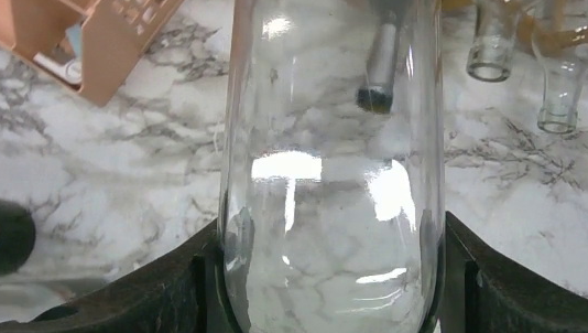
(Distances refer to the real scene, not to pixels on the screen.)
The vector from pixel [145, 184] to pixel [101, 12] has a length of 15.9 cm.
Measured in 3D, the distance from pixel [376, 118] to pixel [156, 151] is 40.0 cm.
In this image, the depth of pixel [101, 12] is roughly 43.0 cm.
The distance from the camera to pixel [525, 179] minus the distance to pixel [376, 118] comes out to 31.1 cm.
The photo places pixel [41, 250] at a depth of 48.3 cm.
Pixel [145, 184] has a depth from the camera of 48.0 cm.
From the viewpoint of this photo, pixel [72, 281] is 47.2 cm away.
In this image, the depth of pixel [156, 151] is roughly 48.5 cm.
